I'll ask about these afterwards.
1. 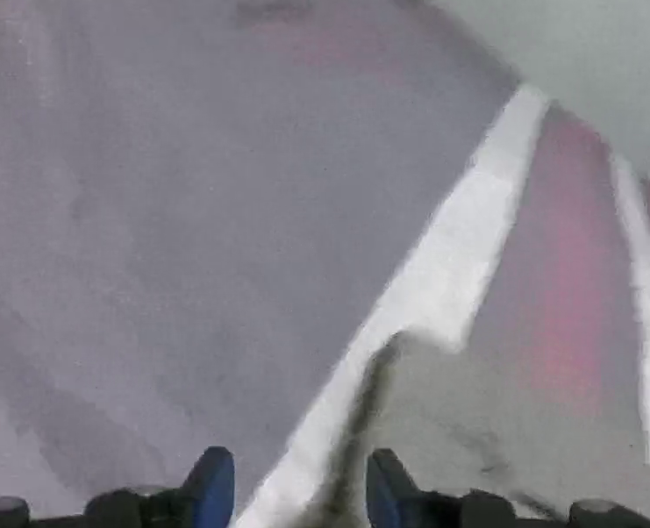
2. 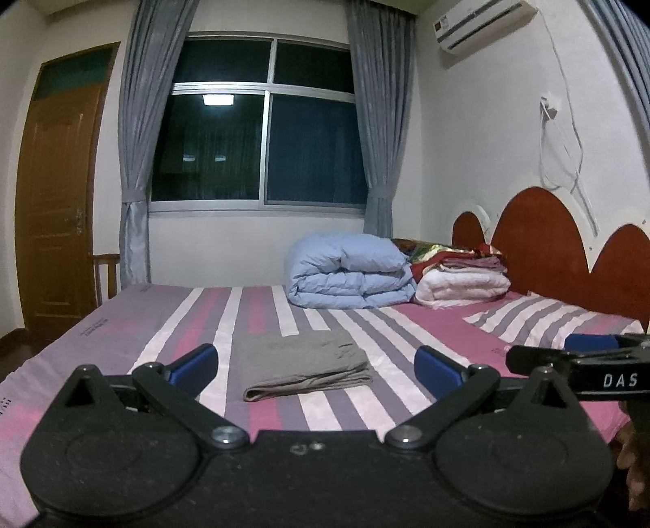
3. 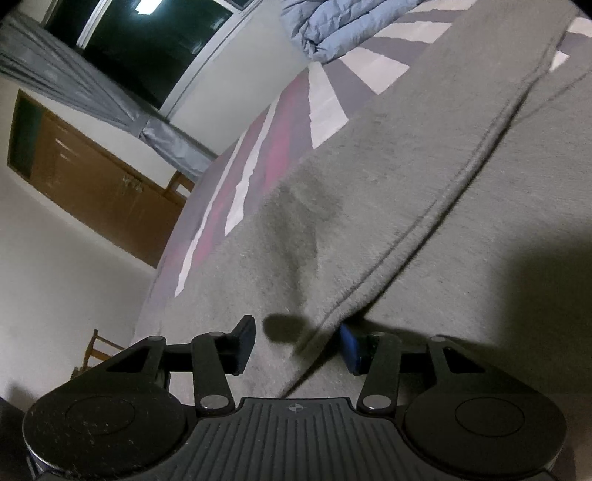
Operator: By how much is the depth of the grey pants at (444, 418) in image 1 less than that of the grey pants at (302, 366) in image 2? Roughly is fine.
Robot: 38 centimeters.
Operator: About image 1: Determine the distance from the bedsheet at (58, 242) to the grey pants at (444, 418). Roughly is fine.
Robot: 17 centimeters.
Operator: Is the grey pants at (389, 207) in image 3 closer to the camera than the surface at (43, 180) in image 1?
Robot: Yes.
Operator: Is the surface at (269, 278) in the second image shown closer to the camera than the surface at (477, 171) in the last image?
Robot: No.
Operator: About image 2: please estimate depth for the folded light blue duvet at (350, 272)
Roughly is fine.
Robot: 123 centimeters.
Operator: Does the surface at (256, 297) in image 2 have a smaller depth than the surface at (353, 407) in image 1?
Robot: No.
